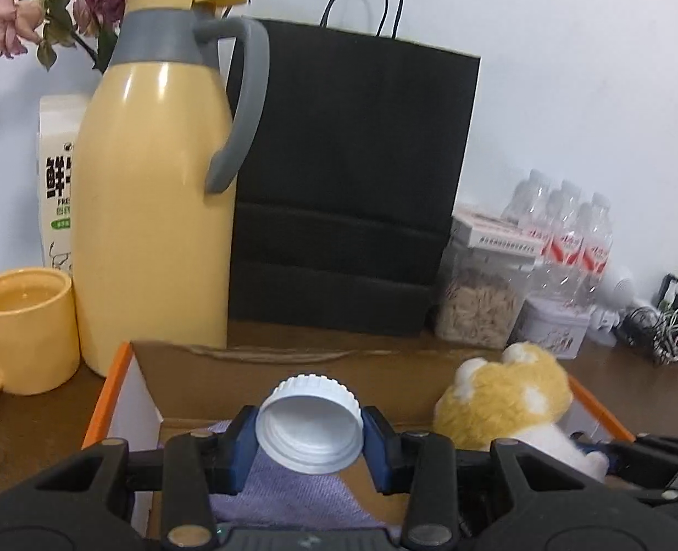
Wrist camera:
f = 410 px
- The plush @ (506, 405) and the milk carton @ (57, 179): how much farther off is the second one?
a) 0.23 m
b) 0.47 m
c) 0.11 m
- c
- Which one is more in the foreground, the yellow thermos jug @ (154, 185) or the pouch @ (291, 498)?
a) the yellow thermos jug
b) the pouch
- b
- Does the black paper bag @ (353, 185) appear deeper in the image than pixel (253, 24)?
a) No
b) Yes
- b
- If I'm looking through this camera, how far away is the open cardboard box @ (203, 383)?
a) 0.76 m
b) 0.37 m
c) 0.25 m
d) 0.53 m
- c
